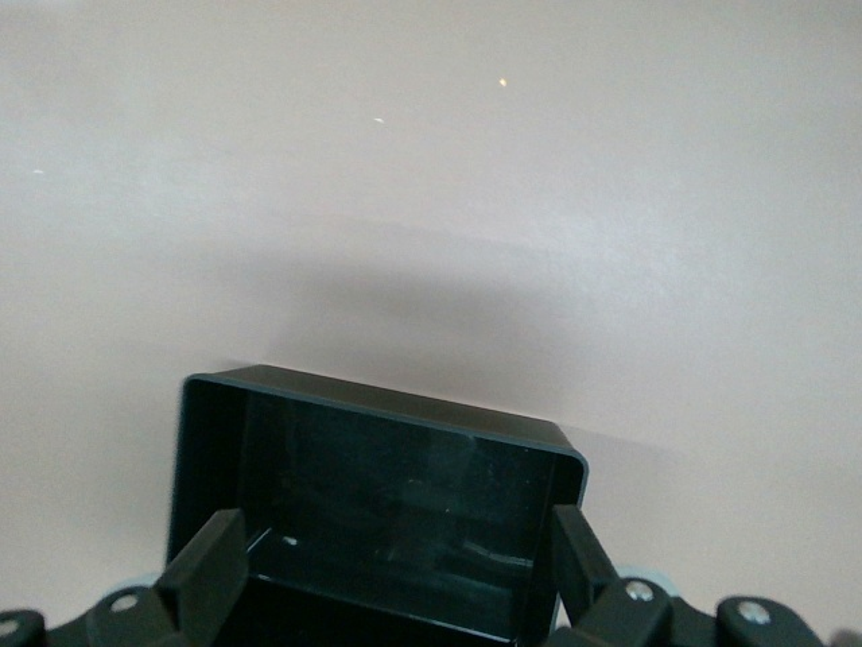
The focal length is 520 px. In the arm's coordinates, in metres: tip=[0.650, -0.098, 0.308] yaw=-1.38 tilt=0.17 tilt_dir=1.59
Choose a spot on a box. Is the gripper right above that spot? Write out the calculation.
Box: pixel (396, 506)
Where the gripper would land: (479, 360)
Offset right in the picture: about -0.078 m
Offset up in the picture: about -0.142 m
Picture right, in the arm's axes = (cos(yaw), sin(yaw)) = (cos(-1.38), sin(-1.38)) = (0.190, -0.982)
Picture up, in the arm's axes = (-sin(yaw), cos(yaw)) = (0.982, 0.190)
Move = offset right * picture right + offset up * picture up = -0.078 * (0.190, -0.982) + (-0.142) * (0.982, 0.190) = (-0.154, 0.050) m
Target = tip + move = (0.650, -0.098) + (-0.154, 0.050) = (0.496, -0.048) m
Length of the move = sqrt((-0.154)^2 + 0.050^2) = 0.162 m
Lined up (within 0.02 m)? 0.162 >= 0.02, so no
